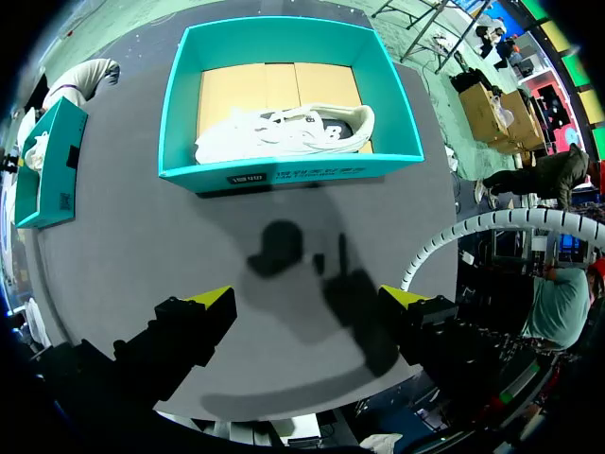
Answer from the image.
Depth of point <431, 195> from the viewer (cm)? About 43.2 cm
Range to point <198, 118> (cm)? About 31.6 cm
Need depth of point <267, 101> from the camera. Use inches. About 13.6 in
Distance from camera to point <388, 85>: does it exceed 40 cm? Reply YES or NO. NO
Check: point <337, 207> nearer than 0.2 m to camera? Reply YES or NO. NO
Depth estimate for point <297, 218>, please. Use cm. About 36.1 cm
